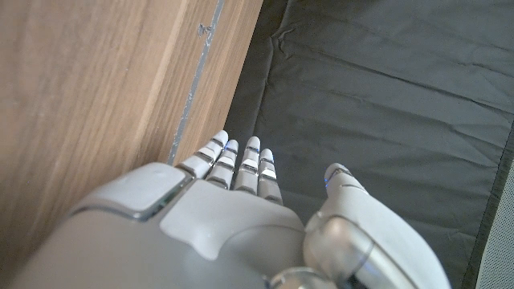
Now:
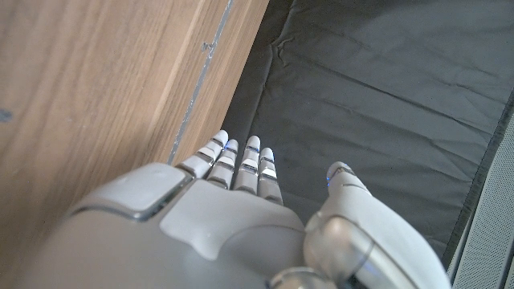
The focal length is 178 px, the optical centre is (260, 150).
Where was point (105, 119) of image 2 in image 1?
[76, 106]
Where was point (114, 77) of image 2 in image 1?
[83, 48]
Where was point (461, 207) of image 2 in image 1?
[488, 195]
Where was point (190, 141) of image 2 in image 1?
[191, 142]
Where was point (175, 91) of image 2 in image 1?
[170, 81]
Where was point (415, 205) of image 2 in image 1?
[438, 197]
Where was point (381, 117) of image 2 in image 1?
[393, 105]
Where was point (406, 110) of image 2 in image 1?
[420, 95]
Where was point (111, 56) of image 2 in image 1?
[75, 15]
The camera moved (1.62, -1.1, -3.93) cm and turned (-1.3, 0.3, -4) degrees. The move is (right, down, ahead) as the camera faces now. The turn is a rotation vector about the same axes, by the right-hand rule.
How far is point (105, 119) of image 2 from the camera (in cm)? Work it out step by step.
Same point in image 1: (76, 106)
Lens distortion: small
Without the rotation = (76, 106) rotated by (1.3, -0.3, 4) degrees = (77, 88)
Shift in y = 88 - 119 = -31 px
Pixels from centre = 88 - 150 = -62 px
Depth = (focal length × move down - pixels from centre × move ahead) / shift = (178 × (-1.1) - (-62) × (-3.93)) / (-31) = (-195.8 - 243.66) / (-31) = -439.46 / (-31) = 14.2 cm
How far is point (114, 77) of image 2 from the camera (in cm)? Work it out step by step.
Same point in image 1: (83, 48)
Lens distortion: small, but non-square pixels can throw off triangulation
Depth ≈ 14.2 cm
